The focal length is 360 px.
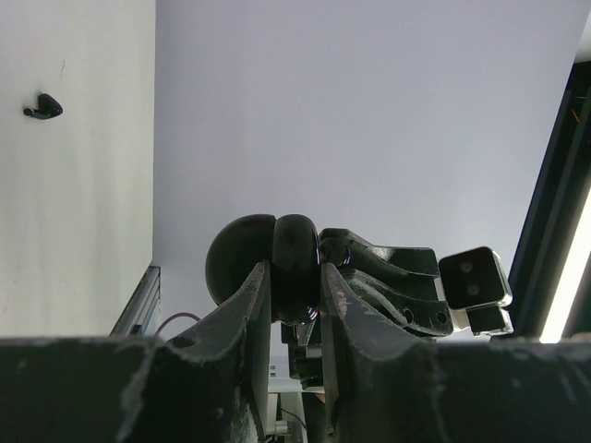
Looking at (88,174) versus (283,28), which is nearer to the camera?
(88,174)

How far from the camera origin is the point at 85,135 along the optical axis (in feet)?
1.13

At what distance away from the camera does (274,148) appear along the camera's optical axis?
2.485 ft

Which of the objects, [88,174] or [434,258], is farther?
[88,174]

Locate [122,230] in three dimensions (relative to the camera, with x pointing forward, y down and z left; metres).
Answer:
(0.496, 0.013, 0.248)

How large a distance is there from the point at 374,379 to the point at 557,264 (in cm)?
295.6

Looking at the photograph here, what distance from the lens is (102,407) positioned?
30 millimetres

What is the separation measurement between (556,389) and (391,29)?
826mm

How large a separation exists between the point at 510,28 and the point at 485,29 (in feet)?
0.19

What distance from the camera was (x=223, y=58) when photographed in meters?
0.69

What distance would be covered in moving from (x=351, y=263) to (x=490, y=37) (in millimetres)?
815

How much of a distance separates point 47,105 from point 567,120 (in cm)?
283.7

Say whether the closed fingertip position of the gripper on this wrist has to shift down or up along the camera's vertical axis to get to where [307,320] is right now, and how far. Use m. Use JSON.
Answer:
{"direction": "down", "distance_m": 0.021}

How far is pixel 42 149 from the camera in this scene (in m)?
0.26

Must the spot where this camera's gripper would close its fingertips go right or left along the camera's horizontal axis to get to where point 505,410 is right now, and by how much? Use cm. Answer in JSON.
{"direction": "right", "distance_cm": 2.0}

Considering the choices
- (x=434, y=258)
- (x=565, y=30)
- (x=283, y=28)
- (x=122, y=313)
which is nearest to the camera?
(x=434, y=258)

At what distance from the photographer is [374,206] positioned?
830 mm

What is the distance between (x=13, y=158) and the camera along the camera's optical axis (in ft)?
0.75

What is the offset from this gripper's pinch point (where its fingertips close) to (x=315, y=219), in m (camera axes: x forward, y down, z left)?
(0.665, -0.023, -0.034)

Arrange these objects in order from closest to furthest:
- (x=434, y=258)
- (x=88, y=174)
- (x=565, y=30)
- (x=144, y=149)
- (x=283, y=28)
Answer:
(x=434, y=258)
(x=88, y=174)
(x=144, y=149)
(x=283, y=28)
(x=565, y=30)

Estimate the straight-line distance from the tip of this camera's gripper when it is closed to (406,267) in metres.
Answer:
0.12

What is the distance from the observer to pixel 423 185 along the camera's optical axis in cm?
83.7

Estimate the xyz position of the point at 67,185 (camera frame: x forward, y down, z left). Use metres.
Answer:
(0.311, -0.031, 0.203)

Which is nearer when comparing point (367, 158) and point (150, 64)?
point (150, 64)

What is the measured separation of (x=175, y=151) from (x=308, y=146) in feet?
0.90

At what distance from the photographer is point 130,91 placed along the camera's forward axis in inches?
19.21

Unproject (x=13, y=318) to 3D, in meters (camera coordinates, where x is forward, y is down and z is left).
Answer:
(0.241, 0.066, 0.195)
